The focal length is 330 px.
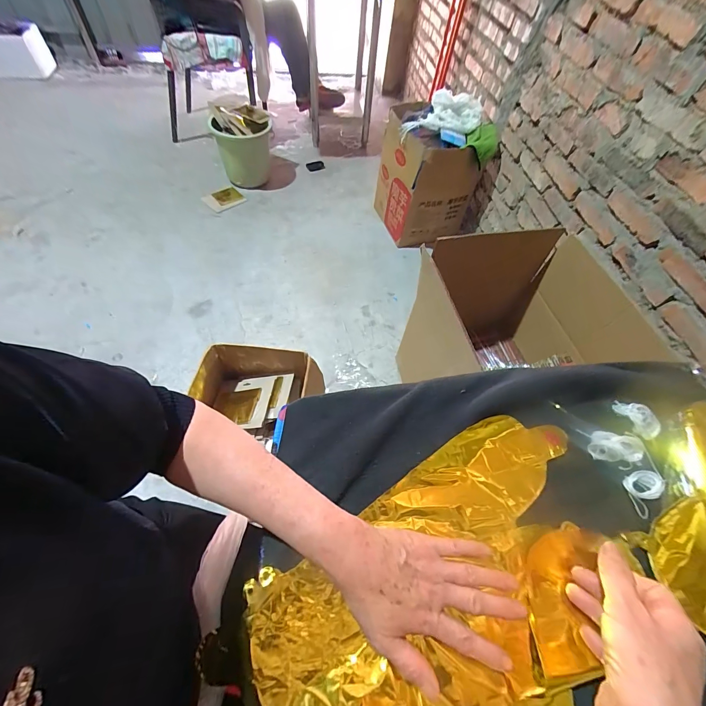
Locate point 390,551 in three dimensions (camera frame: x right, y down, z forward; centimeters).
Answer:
(3.7, 19.4, 31.8)

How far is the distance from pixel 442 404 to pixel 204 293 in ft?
4.114

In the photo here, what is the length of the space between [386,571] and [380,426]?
0.154m

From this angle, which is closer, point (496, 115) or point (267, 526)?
point (267, 526)

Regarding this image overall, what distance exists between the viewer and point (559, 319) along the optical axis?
1.024 metres

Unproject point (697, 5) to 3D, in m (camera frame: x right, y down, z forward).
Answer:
(0.710, -0.718, 0.671)

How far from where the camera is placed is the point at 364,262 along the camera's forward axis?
1565 millimetres

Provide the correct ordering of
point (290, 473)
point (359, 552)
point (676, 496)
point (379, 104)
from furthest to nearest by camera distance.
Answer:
point (379, 104) → point (676, 496) → point (290, 473) → point (359, 552)

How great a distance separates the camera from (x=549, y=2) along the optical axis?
1032 millimetres

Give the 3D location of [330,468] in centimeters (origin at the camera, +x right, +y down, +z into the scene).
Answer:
(-2.6, 13.5, 38.1)

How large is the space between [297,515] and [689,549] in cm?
43.0

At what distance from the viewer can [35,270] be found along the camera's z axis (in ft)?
4.439

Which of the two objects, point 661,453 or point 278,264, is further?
point 278,264

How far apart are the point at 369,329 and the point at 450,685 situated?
113.7cm

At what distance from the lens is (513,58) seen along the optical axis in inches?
47.15

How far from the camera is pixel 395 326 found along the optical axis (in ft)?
4.441

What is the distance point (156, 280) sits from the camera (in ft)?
4.502

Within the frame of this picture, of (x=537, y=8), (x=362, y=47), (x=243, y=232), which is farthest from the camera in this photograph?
(x=362, y=47)

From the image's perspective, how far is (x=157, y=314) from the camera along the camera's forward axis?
131.6 cm

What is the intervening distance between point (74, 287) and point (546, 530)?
1733 millimetres

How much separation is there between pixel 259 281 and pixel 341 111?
124.2 centimetres

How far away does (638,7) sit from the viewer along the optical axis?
0.781m

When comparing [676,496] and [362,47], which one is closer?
[676,496]
